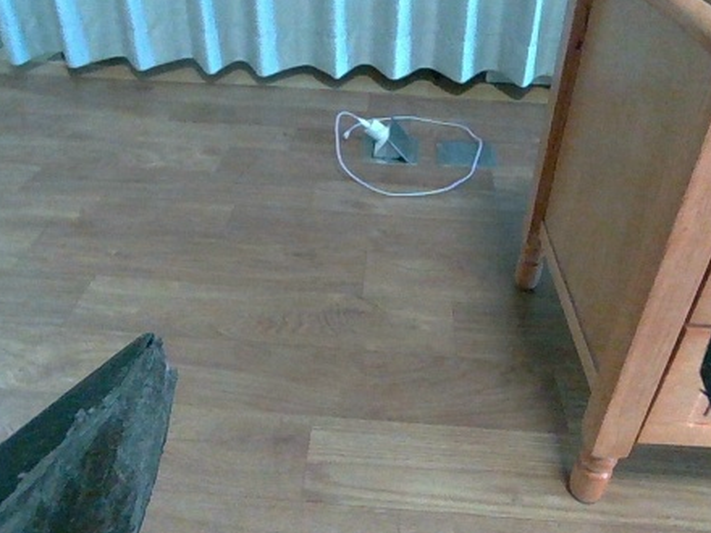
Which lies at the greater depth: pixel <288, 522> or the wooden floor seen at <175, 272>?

wooden floor seen at <175, 272>

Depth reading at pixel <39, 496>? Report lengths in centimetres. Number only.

6.8

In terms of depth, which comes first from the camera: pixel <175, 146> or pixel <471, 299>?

pixel <471, 299>

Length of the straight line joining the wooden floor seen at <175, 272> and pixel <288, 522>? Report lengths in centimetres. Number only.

46.2

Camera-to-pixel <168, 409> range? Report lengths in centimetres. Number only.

10.2

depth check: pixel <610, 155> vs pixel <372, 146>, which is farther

pixel <372, 146>

